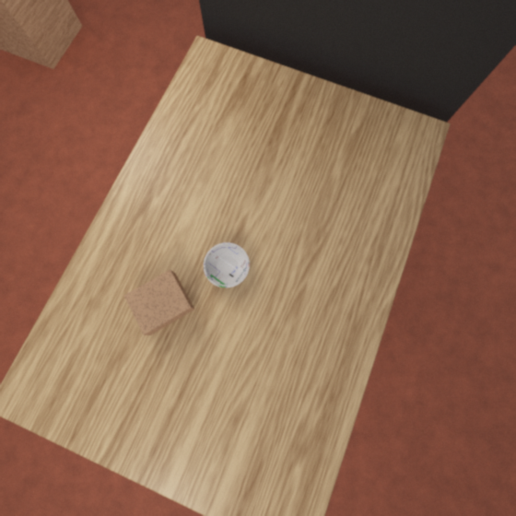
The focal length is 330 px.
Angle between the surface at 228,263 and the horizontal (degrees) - 0 deg
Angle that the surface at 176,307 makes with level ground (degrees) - 0 deg
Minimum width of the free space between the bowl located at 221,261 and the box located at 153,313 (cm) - 4.7 cm
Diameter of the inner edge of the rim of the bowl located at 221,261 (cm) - 7.8 cm
